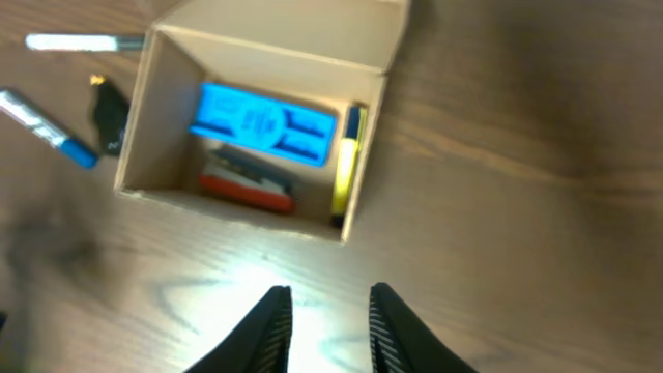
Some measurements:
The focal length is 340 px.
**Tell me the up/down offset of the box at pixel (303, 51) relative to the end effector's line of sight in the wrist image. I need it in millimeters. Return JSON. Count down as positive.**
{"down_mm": -57}

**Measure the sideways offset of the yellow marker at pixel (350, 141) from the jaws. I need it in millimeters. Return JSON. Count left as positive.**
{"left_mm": -20}

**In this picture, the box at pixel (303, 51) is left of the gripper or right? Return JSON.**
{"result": "left"}

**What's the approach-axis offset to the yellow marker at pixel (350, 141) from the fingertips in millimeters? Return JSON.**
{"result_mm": 246}

